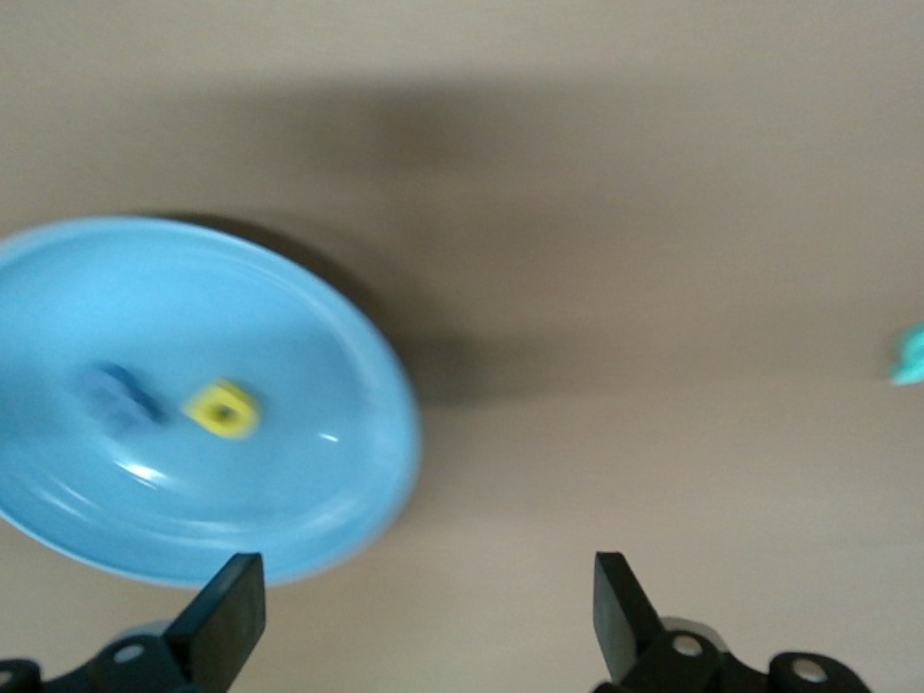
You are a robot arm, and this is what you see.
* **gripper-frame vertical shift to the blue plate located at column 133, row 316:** Up by 0.07 m
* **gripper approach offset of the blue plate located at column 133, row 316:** 0.08 m
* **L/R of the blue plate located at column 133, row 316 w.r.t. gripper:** Left
